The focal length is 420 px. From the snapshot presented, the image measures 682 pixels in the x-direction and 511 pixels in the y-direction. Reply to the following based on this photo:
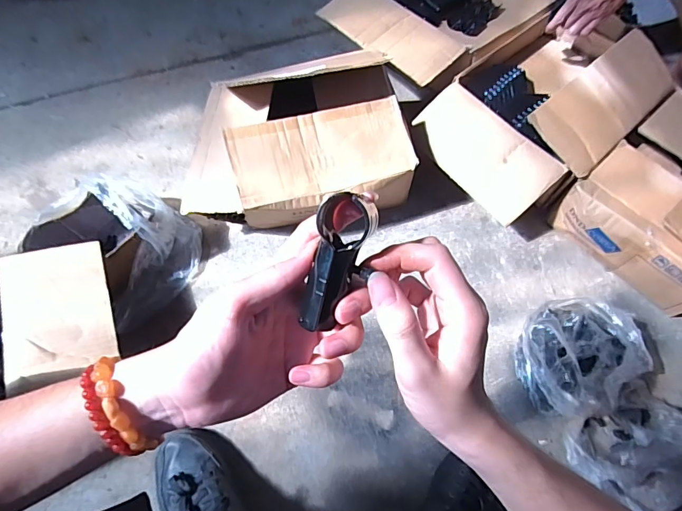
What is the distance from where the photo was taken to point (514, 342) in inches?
27.78

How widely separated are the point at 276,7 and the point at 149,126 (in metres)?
0.49

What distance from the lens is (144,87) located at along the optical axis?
96.3 centimetres

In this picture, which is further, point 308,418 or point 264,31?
point 264,31

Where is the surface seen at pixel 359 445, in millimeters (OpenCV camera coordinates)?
(29, 294, 642)

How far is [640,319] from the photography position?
734 mm

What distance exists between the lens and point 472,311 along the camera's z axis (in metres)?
0.24

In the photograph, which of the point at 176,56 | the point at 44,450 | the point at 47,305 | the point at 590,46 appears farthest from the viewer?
the point at 176,56

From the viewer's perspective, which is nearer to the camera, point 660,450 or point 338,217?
point 338,217

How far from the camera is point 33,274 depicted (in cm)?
61.8

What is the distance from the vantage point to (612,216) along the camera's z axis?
0.69 m

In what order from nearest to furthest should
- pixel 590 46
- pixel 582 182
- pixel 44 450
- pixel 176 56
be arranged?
pixel 44 450 < pixel 582 182 < pixel 590 46 < pixel 176 56

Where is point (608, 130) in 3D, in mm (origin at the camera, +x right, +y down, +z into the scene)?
(474, -221, 735)

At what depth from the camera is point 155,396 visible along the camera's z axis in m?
0.23

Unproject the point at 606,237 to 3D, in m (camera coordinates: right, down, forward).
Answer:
(0.454, -0.031, 0.711)

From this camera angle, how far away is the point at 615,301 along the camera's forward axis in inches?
29.15

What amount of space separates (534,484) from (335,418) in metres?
0.44

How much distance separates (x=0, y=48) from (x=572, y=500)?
1381 mm

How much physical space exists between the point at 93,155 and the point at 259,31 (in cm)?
51.5

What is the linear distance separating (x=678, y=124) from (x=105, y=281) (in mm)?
1046

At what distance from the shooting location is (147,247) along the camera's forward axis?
0.70 m

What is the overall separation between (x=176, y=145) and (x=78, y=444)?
77.4cm

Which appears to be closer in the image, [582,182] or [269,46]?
[582,182]
